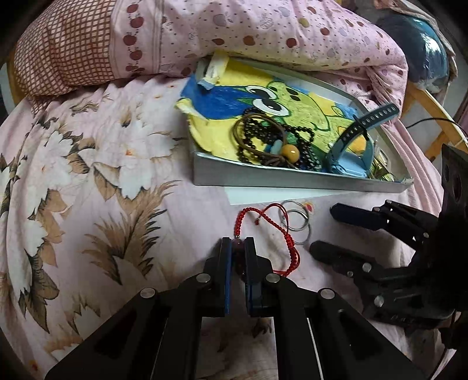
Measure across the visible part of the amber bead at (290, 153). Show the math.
Real size: about 1.9 cm
Edges: (283, 145), (297, 160)
Size in the image = sqrt((297 - 283)^2 + (160 - 145)^2) = 21 px
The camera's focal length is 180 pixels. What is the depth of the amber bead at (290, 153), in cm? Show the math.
Depth = focal length * real size / size in the image = 180 * 1.9 / 21 = 16.3 cm
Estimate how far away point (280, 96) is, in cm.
25.7
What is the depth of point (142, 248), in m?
0.10
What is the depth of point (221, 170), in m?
0.13
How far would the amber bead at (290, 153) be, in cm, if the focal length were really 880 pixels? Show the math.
Depth = focal length * real size / size in the image = 880 * 1.9 / 21 = 79.6 cm
